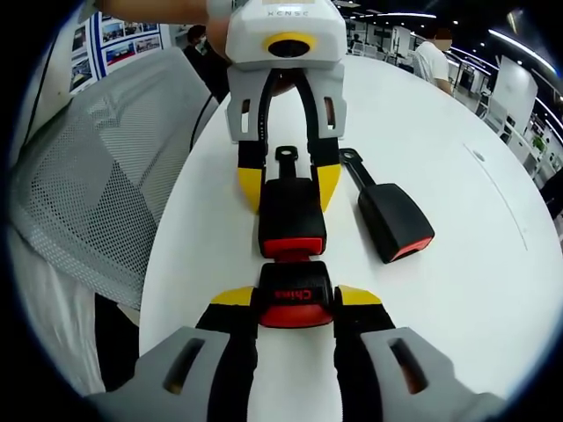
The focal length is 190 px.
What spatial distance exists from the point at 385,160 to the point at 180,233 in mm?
272

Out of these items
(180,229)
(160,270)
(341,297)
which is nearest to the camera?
(341,297)

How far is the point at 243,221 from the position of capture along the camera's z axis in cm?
17.6

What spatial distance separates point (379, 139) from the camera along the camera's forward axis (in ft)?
0.855

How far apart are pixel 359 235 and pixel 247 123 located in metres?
0.138

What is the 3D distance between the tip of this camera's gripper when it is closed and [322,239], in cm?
4.6

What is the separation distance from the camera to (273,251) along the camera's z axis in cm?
13.6

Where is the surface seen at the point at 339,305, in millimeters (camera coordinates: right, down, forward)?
(28, 51, 86)

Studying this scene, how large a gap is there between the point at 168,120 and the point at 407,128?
17.28 inches

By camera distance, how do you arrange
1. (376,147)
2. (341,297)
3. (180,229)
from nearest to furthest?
(341,297)
(180,229)
(376,147)

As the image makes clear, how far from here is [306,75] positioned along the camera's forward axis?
117 millimetres

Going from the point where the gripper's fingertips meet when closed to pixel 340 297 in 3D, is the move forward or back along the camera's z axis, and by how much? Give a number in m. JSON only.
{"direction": "back", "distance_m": 0.032}

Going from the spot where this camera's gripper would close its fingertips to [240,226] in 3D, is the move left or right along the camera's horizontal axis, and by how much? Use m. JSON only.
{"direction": "left", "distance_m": 0.047}

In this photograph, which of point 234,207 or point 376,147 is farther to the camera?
point 376,147

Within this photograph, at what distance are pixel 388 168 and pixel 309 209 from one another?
0.152m

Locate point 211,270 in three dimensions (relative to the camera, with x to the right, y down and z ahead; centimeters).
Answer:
(-6.4, 5.2, 14.5)

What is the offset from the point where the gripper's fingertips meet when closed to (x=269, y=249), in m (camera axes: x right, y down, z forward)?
(-0.016, -0.033, 0.009)

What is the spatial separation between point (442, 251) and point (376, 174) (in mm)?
125

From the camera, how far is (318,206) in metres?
0.150

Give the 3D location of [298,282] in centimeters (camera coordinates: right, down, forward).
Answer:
(0.8, 4.8, 11.5)

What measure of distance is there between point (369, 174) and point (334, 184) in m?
0.083

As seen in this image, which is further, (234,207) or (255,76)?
(234,207)

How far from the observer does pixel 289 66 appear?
0.346ft

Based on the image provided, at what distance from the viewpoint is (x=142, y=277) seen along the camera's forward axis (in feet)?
0.466

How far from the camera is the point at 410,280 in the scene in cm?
13.2

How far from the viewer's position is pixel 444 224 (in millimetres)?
166

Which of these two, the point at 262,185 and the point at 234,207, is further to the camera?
the point at 234,207
